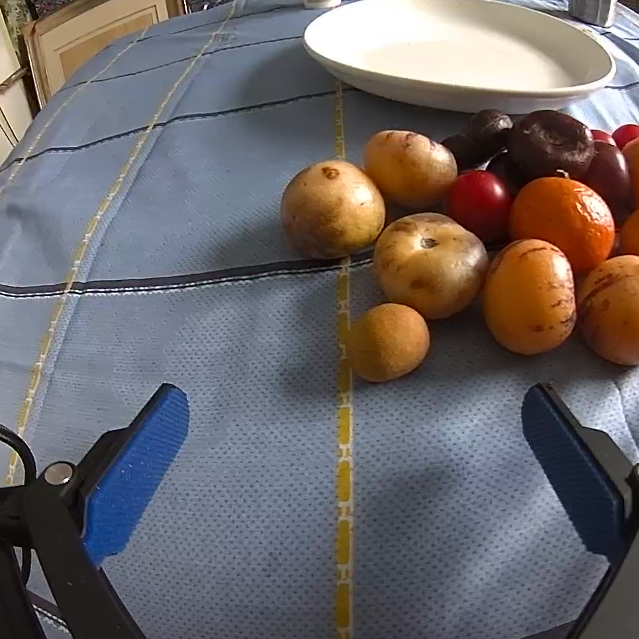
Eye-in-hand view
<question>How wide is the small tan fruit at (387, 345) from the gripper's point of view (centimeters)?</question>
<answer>approximately 2.8 centimeters</answer>
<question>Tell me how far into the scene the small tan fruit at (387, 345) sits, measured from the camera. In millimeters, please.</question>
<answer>approximately 130 millimeters</answer>
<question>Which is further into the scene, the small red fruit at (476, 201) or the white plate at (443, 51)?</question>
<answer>the white plate</answer>
